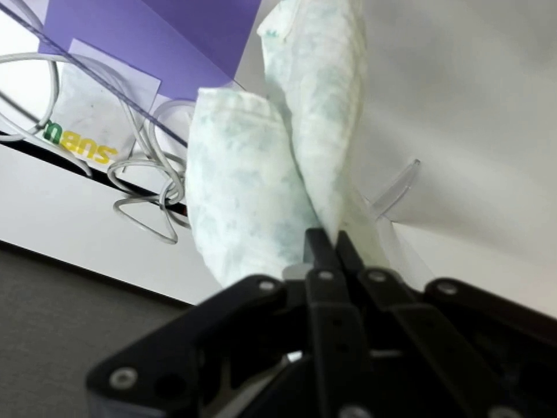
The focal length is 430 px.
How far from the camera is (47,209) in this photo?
2.149 feet

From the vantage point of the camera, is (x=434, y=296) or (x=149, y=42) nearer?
(x=434, y=296)

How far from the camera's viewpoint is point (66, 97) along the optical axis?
1.919 ft

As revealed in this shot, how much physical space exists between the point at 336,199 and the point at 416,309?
0.217 ft

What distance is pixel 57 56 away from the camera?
0.564 m

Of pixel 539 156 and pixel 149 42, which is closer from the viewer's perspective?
pixel 149 42

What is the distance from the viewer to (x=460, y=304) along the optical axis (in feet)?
0.383

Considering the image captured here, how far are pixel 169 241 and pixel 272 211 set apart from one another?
55.7 centimetres

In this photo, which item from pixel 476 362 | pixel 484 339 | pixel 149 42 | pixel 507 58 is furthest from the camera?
pixel 507 58

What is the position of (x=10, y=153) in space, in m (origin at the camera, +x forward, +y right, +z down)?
(0.612, -0.400, -0.083)

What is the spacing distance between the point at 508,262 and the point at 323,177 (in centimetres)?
80.3

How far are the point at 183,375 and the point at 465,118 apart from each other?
719 millimetres

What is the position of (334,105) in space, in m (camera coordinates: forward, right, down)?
(0.172, 0.022, -0.041)

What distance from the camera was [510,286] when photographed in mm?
865

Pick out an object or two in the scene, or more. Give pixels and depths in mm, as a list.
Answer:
- cloth (247, 179): 180 mm

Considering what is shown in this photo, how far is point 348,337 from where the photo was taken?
93mm

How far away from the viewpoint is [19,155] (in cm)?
61.6

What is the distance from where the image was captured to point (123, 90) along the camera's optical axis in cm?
59.5
